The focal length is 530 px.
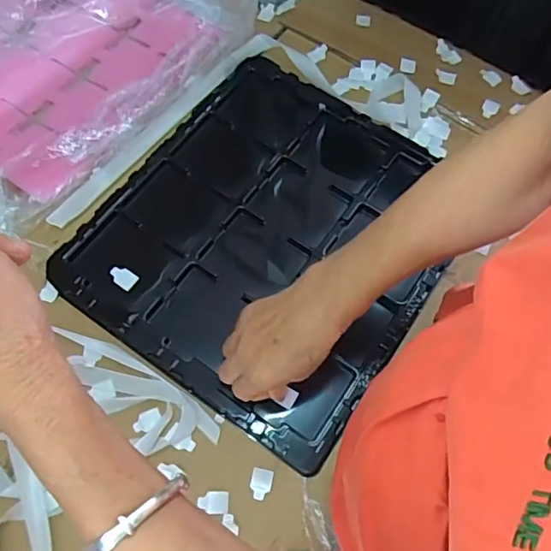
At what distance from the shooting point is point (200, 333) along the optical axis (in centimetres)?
52.8

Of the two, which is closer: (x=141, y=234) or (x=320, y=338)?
(x=320, y=338)

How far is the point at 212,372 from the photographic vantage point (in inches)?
20.05

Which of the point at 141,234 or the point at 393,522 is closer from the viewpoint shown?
the point at 393,522

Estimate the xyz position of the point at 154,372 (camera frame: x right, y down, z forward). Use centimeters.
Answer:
(-11.4, 9.2, 50.4)

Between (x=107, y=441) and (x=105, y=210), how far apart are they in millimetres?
367

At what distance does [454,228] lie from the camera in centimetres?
37.4

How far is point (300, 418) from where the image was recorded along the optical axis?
0.494 metres

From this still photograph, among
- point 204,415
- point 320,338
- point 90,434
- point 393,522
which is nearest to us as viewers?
point 90,434

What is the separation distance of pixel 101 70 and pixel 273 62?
21.3cm

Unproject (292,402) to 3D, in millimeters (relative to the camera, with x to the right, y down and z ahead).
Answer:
(16, 120, 503)

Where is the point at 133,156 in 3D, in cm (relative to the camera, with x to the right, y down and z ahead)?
(-15.8, -13.3, 59.7)

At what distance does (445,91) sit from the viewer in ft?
2.143

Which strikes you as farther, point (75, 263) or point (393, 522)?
point (75, 263)

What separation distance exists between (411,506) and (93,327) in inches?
14.05

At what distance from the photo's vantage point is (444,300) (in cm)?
49.8

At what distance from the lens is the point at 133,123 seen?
58.9 cm

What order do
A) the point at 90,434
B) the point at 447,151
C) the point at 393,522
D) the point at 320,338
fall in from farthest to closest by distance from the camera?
the point at 447,151 → the point at 320,338 → the point at 393,522 → the point at 90,434

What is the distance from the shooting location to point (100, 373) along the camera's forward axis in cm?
50.8

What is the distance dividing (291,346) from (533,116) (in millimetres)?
235

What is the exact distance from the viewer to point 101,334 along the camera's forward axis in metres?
0.524

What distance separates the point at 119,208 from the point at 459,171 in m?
0.364

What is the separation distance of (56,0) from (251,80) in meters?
0.284
